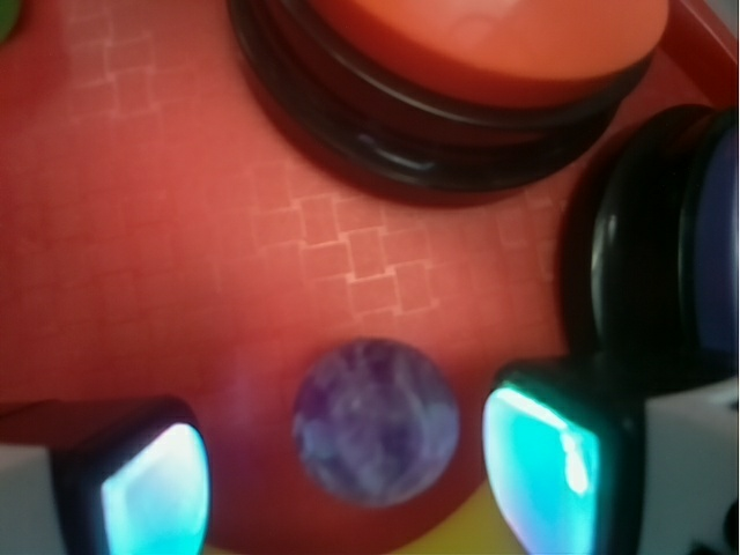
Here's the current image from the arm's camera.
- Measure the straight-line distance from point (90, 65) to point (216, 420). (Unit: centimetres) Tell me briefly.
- The vector from point (90, 65) to point (216, 420) has a length of 7.6 cm.
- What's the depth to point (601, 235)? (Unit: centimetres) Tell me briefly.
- The camera is separated from point (601, 235) by 7.2 cm.
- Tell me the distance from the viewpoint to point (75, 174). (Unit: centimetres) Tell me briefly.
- Point (75, 174) lies at roughly 7.0 cm from the camera.
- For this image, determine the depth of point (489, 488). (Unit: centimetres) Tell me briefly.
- Measured from the camera, point (489, 488) is 7.7 cm away.
